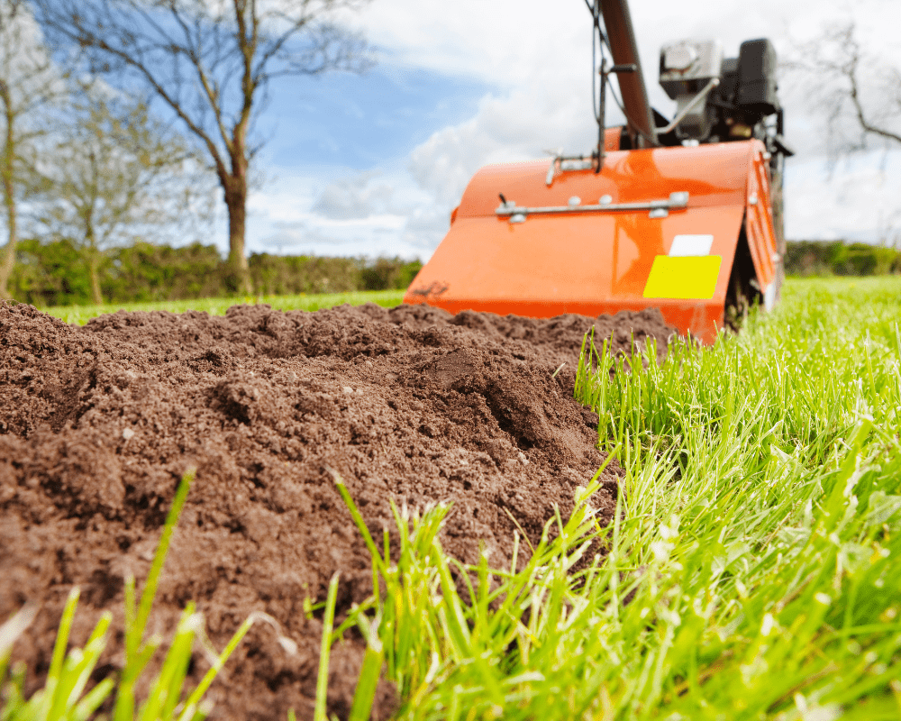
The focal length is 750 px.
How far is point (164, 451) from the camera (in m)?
0.706
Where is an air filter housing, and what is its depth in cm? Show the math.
Position in the image: (757, 77)
Endpoints: (755, 40), (759, 115)
Size in the image = sqrt((759 - 755)^2 + (115 - 40)^2) = 75 px
True size: about 17.0 cm
Depth = focal length * true size / size in the image = 750 * 17.0 / 75 = 170.0 cm
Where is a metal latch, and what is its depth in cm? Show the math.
Position in the image: (596, 208)
Endpoints: (495, 212), (687, 203)
Size in the image = sqrt((687 - 495)^2 + (212 - 203)^2) = 192 px
True size: about 35.3 cm
Depth = focal length * true size / size in the image = 750 * 35.3 / 192 = 137.9 cm
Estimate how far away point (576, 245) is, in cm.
134.3
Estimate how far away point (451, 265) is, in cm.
140.0
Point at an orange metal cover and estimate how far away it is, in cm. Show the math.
Position in the image: (606, 238)
Endpoints: (423, 268), (769, 214)
Size in the image = sqrt((769 - 423)^2 + (268 - 214)^2) = 350 px
True size: about 62.7 cm
Depth = focal length * true size / size in the image = 750 * 62.7 / 350 = 134.4 cm
